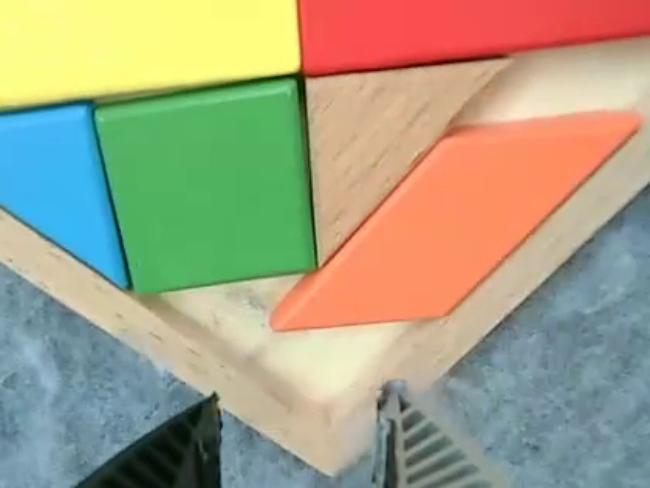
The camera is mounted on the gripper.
Does moving the green square rightward, as the camera sees it, eat into the gap between it and the blue triangle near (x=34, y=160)?
no
Making a two-panel strip of the blue triangle and the green square arranged as they are in the photo, which panel goes on the right, the green square or the blue triangle?
the green square
